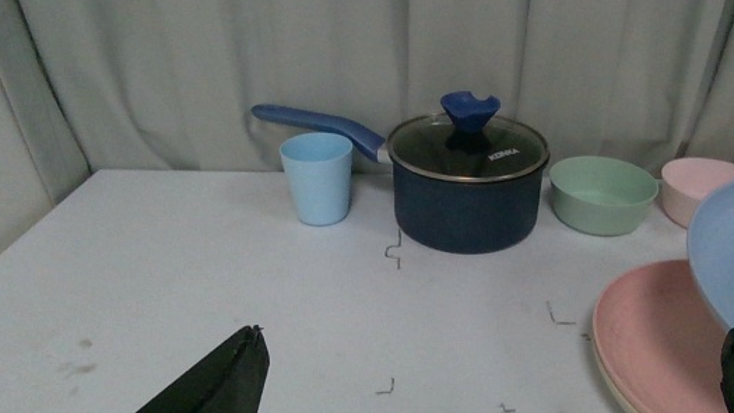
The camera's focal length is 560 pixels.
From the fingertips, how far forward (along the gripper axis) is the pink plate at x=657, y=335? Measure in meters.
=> 0.267 meters or so.
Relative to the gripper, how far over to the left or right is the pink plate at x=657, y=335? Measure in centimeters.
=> Looks like 17.7 centimeters right.
